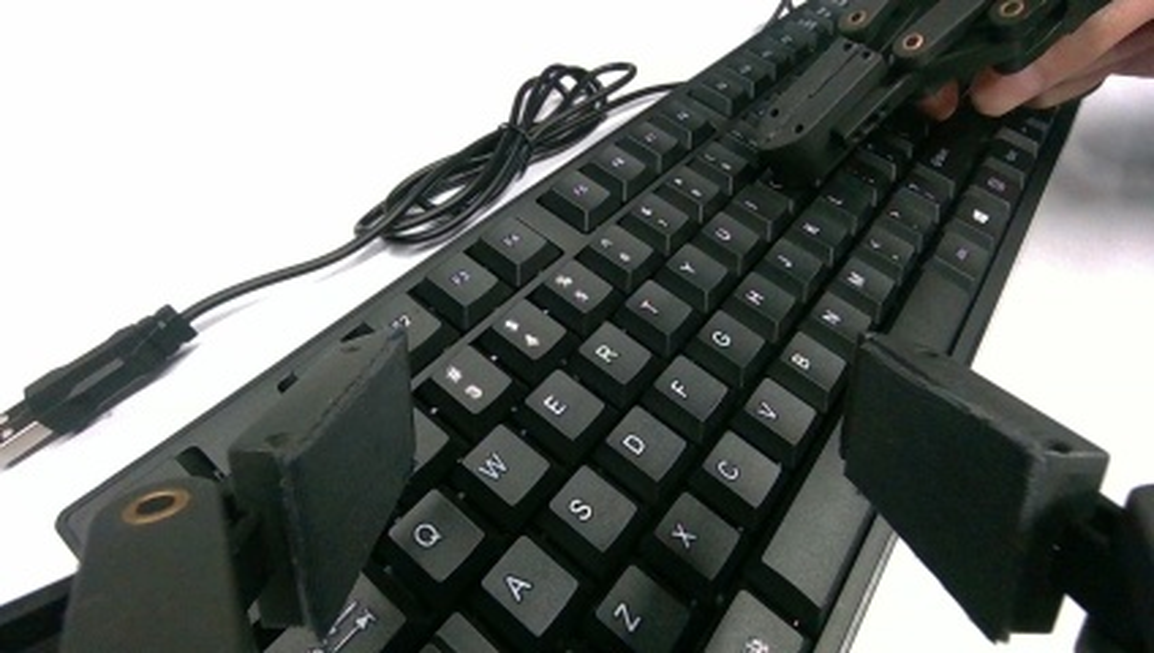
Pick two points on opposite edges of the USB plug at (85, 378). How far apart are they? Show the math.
True size ~ 1.3 cm
Edges: (74, 360), (104, 409)
Size in pixels = sqrt((104 - 74)**2 + (409 - 360)**2) = 57 px
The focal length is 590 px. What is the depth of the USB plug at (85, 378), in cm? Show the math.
Depth = focal length * true size / size in pixels = 590 * 1.3 / 57 = 13.5 cm
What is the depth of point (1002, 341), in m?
0.187
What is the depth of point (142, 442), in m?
0.135
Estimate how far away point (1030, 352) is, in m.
0.185
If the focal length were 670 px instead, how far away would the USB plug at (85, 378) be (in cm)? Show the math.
Depth = focal length * true size / size in pixels = 670 * 1.3 / 57 = 15.3 cm
